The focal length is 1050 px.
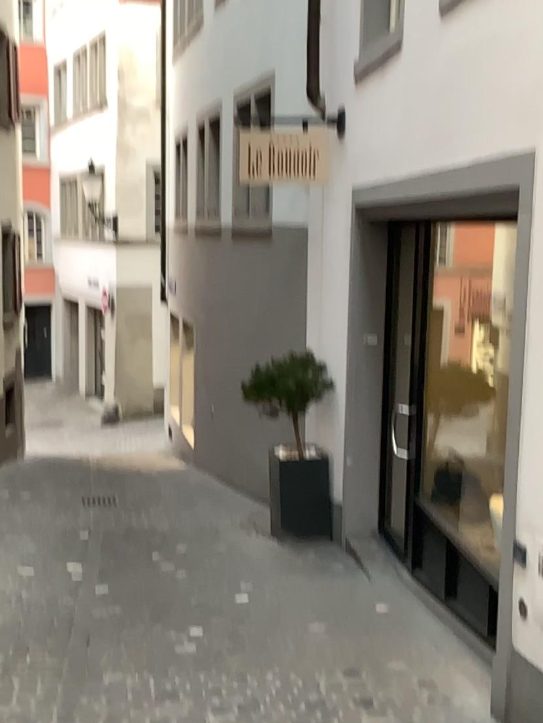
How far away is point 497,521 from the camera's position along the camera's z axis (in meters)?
4.32

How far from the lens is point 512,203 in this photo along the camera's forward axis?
164 inches

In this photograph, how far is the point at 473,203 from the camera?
4.58 metres

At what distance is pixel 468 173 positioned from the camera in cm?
452

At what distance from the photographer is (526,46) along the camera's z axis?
3.97 metres

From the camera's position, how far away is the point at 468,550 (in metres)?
4.83

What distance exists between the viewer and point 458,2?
468cm

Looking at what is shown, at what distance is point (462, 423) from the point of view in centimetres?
481
